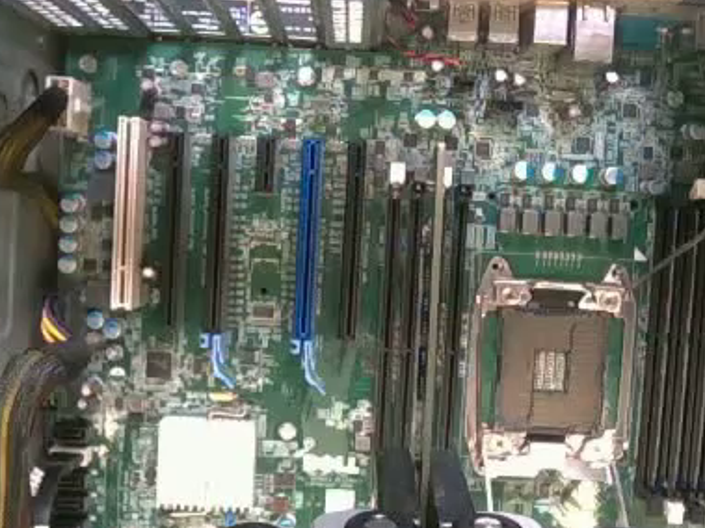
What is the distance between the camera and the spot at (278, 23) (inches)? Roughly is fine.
roughly 12 in
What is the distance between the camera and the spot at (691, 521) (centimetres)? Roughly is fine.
roughly 34 cm
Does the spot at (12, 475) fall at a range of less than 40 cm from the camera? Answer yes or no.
yes
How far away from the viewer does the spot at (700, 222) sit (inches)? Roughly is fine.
roughly 13 in
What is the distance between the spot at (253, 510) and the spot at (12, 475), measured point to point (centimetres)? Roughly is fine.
roughly 12 cm
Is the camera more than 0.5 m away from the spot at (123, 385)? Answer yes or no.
no
